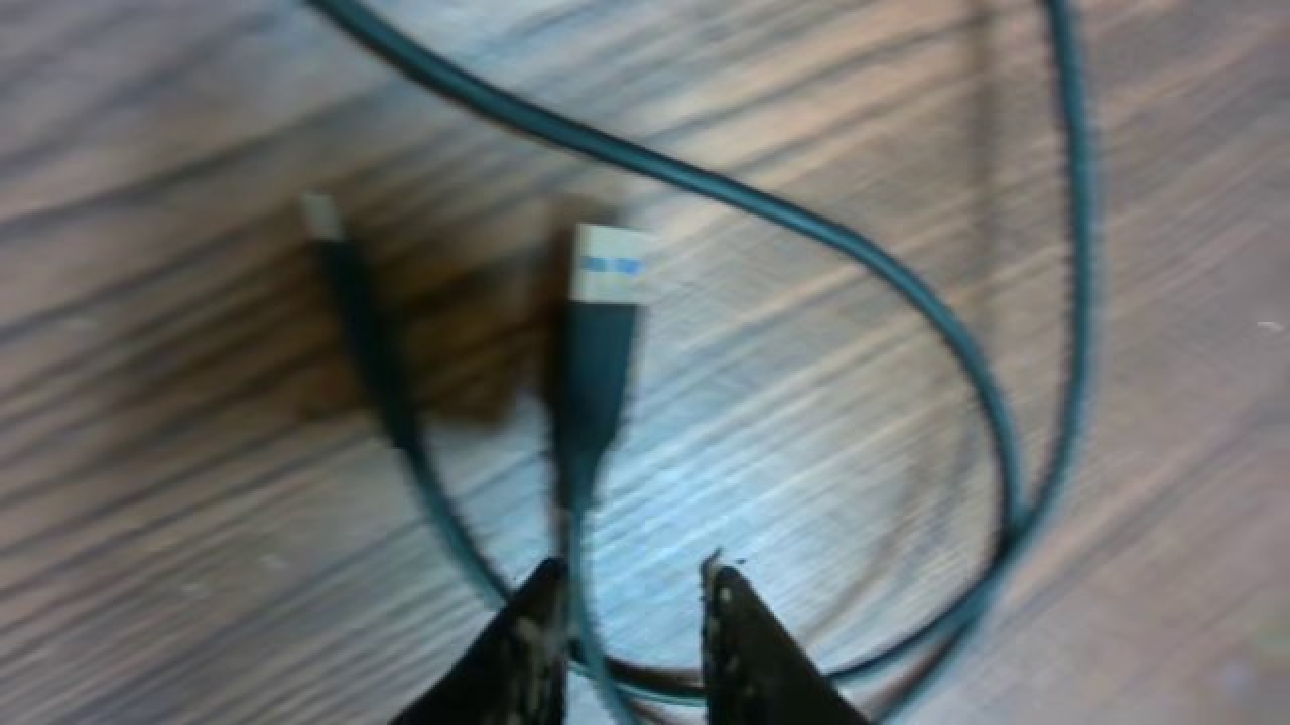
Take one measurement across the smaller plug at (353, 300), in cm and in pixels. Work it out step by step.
True size ~ 4.7 cm
Edge pixels: (315, 193), (414, 466)
Apparent size = sqrt((414 - 315)**2 + (466 - 193)**2) = 290 px
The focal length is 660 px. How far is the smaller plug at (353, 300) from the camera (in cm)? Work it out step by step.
Distance from the camera = focal length * true size / apparent size = 660 * 4.7 / 290 = 10.7 cm
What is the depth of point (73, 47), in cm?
8.7
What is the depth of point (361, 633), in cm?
12.2
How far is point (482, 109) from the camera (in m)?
0.10
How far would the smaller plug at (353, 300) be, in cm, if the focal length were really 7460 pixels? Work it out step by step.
Distance from the camera = focal length * true size / apparent size = 7460 * 4.7 / 290 = 120.9 cm
